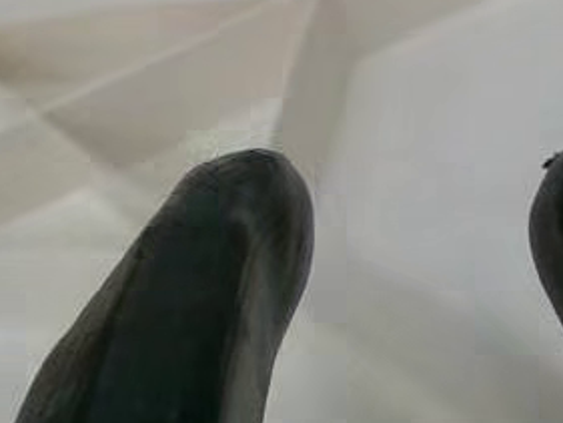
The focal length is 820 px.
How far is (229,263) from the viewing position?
0.072 metres

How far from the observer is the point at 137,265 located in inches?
2.86

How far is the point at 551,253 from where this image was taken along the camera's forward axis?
93 mm

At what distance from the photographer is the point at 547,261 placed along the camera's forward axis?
9.7 cm

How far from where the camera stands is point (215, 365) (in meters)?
0.064

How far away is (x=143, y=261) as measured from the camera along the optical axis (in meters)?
0.073

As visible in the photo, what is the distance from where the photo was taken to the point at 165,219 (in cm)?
7.9
